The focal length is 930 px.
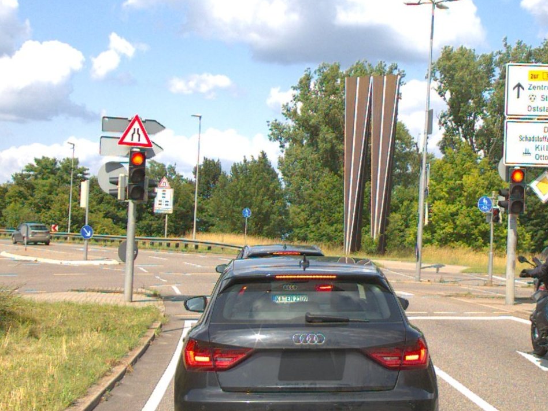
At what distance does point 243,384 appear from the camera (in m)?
5.65

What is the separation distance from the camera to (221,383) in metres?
5.70

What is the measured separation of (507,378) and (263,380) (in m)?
5.91

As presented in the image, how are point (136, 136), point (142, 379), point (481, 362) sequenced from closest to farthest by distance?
point (142, 379) → point (481, 362) → point (136, 136)

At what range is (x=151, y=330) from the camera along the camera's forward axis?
600 inches

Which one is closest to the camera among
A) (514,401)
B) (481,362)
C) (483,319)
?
(514,401)

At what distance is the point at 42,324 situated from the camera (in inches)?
568

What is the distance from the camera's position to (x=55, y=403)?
8.06 m

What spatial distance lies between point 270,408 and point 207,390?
40 centimetres

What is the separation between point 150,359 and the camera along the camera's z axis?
12431 mm

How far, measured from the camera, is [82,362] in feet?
34.3

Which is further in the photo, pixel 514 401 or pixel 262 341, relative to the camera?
pixel 514 401

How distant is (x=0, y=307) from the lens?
564 inches

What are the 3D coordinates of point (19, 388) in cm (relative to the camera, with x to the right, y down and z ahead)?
(-231, 158, 851)

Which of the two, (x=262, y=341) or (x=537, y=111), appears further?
(x=537, y=111)

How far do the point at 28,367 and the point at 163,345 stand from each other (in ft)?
13.5

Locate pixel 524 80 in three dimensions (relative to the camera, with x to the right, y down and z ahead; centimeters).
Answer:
(633, -302, 2351)

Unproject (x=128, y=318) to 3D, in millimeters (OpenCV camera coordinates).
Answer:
(-2567, 1903, 16565)

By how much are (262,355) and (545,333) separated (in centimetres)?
708

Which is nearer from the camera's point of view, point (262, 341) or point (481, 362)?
point (262, 341)

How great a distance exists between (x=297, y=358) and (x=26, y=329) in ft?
29.7

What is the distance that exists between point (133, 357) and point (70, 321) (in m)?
3.95

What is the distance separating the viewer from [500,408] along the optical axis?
8.57 metres
